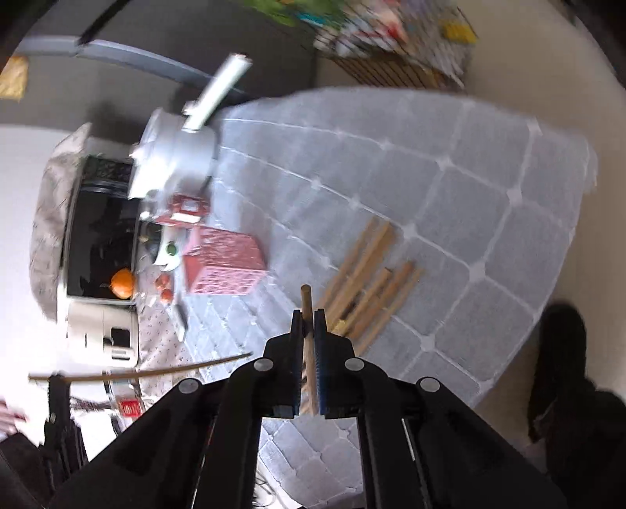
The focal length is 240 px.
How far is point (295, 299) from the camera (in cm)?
29.4
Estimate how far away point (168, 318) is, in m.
0.74
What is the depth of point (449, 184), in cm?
17.5
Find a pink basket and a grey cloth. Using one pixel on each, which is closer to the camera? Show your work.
Pink basket: at (222, 262), depth ≈ 29.1 cm
Grey cloth: at (481, 190), depth ≈ 15.5 cm
Compare the depths: 15.5 < 29.1
Closer: grey cloth
